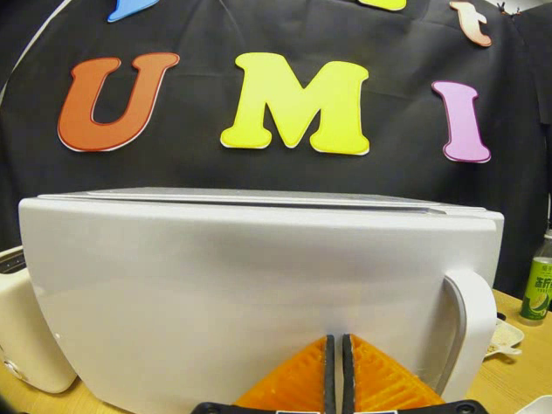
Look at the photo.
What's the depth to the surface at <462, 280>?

12.1 centimeters.

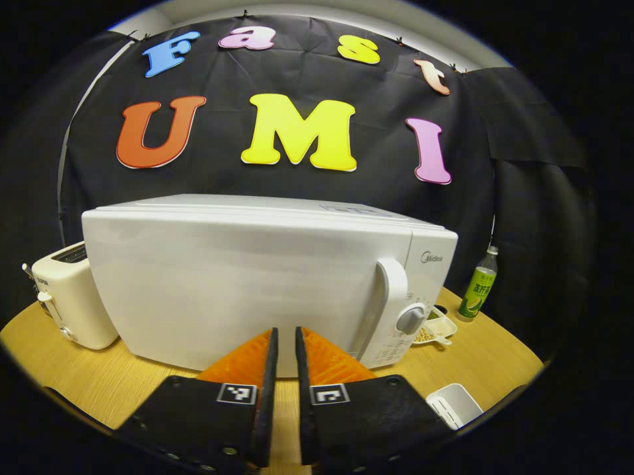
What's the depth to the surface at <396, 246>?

17.4 centimeters.

